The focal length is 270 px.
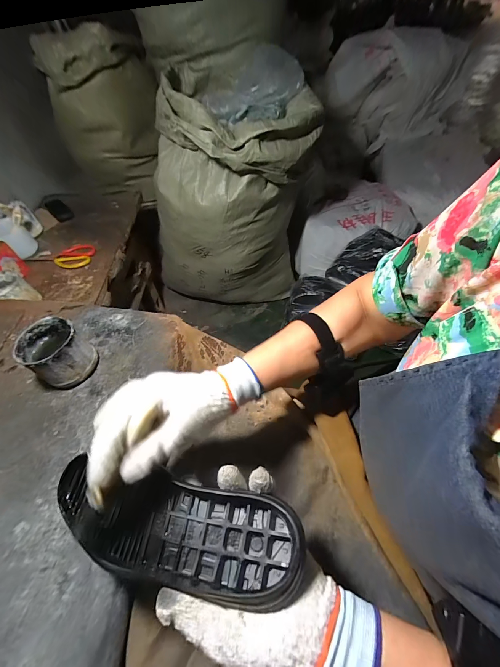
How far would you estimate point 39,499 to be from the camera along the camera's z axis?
381 mm

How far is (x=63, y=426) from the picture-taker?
43.9 cm

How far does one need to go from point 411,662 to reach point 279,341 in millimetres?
282

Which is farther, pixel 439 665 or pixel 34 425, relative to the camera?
pixel 34 425

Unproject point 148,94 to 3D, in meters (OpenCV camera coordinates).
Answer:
(-0.373, -0.876, 0.980)

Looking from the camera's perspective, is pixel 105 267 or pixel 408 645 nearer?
pixel 408 645

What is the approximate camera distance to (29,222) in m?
0.85

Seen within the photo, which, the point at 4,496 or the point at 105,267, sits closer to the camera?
the point at 4,496

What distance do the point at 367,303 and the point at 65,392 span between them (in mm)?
516

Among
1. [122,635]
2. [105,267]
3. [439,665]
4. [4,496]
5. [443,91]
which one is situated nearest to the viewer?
[439,665]

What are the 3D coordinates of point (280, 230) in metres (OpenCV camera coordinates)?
(0.116, -0.392, 1.021)

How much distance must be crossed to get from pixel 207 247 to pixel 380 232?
669mm

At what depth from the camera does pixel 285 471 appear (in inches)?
15.67

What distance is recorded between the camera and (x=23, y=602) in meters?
0.32

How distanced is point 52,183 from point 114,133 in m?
0.31

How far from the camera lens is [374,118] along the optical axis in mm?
1608

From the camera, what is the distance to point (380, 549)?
0.28 metres

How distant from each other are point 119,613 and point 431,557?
1.147 feet

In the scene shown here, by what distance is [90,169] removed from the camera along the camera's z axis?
3.890 feet

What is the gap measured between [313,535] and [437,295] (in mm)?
345

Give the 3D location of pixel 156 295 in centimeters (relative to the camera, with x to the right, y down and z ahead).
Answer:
(-45.1, -18.2, 129.4)

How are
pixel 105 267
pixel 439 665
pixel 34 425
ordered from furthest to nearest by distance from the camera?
pixel 105 267, pixel 34 425, pixel 439 665

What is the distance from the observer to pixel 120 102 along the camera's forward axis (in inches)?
37.60
